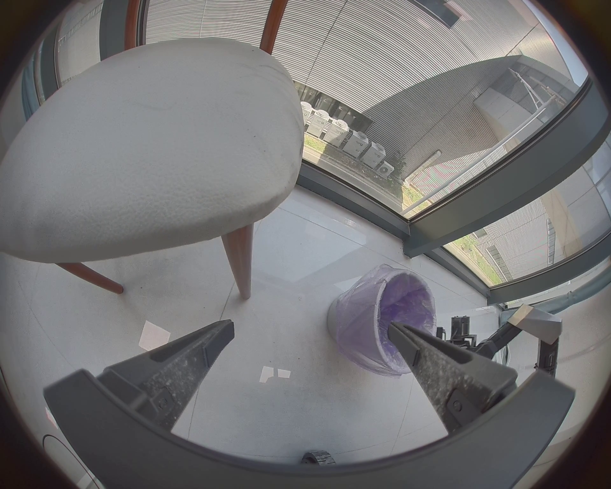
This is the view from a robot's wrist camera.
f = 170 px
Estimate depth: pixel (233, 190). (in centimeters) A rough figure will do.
6
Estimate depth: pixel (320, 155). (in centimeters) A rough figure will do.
57
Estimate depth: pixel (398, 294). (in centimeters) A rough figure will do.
35
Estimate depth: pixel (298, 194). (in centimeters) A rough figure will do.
60
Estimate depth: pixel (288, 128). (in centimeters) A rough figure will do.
8
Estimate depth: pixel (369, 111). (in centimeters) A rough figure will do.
38
